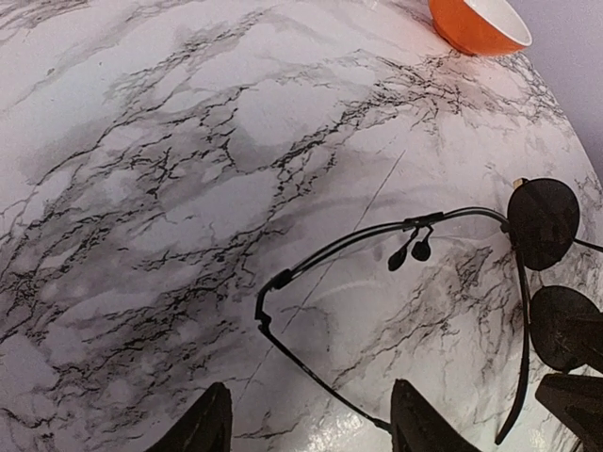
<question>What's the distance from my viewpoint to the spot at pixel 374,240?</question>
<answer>16.0 centimetres.</answer>
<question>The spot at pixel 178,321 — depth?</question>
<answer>12.2 centimetres.</answer>
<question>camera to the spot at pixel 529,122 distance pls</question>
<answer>25.7 centimetres.</answer>
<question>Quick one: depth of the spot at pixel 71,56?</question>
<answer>13.6 centimetres.</answer>
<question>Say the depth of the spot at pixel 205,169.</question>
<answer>14.4 centimetres.</answer>
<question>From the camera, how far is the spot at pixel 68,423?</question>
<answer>9.3 centimetres.</answer>
